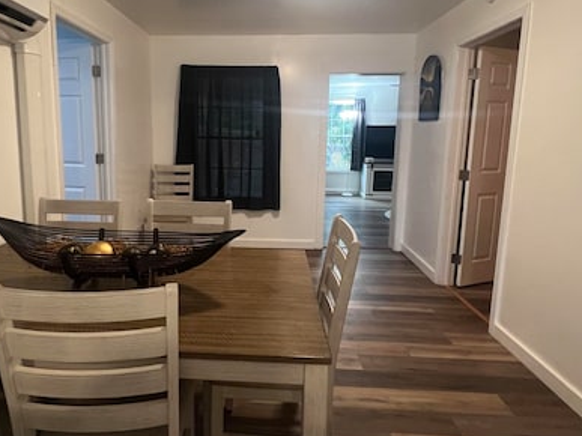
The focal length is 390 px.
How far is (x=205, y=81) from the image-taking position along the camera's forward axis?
3.82 meters

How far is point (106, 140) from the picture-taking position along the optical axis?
2917 mm

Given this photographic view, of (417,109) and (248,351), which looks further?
(417,109)

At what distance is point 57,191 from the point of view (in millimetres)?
2165

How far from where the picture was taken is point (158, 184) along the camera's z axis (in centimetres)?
381

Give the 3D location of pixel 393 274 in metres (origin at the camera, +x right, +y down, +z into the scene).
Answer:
(0.90, 0.50, 3.79)

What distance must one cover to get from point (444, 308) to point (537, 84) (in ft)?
5.47

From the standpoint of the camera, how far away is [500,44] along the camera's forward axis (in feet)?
10.4

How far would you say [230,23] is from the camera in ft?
11.1

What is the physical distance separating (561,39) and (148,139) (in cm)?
333

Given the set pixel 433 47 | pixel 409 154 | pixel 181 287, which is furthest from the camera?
pixel 409 154

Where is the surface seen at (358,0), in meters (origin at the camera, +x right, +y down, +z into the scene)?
(0.48, -1.63, 2.86)

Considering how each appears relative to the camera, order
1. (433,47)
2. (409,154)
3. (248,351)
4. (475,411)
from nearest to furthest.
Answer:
(248,351) < (475,411) < (433,47) < (409,154)

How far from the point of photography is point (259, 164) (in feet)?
13.4

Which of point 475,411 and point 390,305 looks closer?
point 475,411

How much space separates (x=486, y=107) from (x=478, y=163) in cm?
44

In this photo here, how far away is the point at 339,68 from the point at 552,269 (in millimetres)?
2636

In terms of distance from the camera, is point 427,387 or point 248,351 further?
point 427,387

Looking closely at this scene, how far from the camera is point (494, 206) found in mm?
3483

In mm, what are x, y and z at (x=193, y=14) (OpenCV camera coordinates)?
(-832, -1716, 3065)

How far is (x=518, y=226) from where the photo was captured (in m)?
2.50

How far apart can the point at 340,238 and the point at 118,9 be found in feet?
8.78

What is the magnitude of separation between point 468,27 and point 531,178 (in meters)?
1.31
